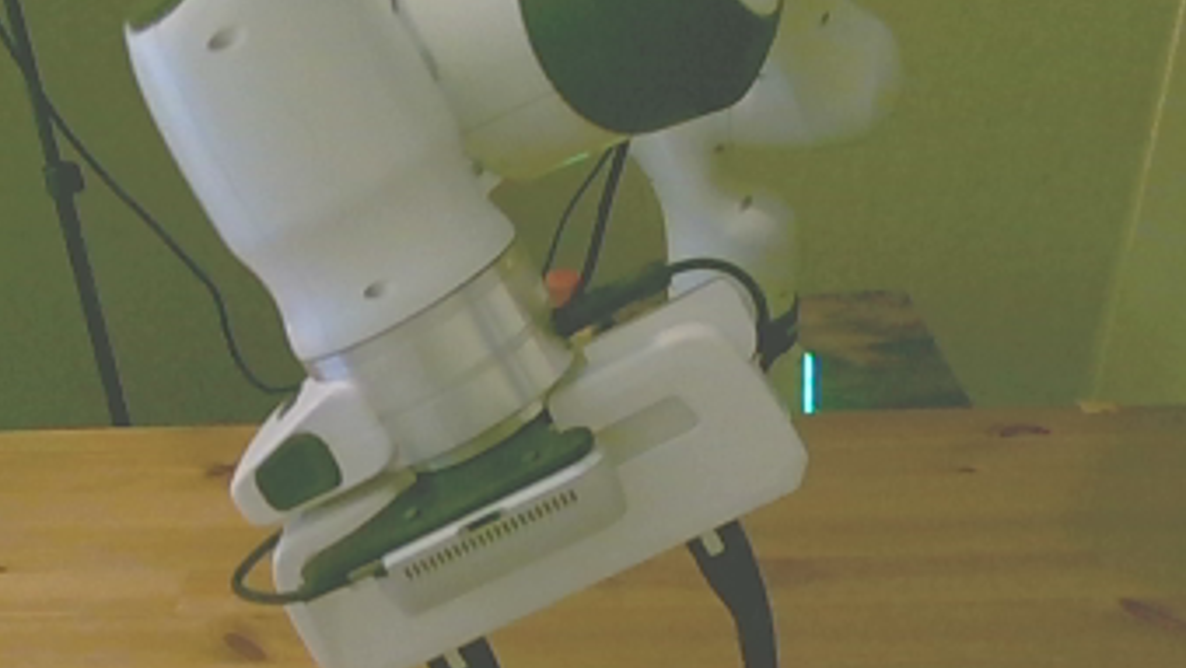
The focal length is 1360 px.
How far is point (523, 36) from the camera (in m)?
0.44
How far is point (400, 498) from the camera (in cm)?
48.5
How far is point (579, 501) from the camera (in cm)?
48.9
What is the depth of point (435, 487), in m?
0.48
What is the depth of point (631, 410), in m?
0.48
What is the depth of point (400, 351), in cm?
44.0
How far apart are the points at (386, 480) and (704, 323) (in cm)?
12.3
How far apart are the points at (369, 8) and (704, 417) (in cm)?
17.3
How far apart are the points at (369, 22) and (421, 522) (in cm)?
17.3
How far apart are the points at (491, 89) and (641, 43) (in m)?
0.06
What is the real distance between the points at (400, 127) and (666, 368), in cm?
11.9
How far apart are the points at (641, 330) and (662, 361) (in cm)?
1.6
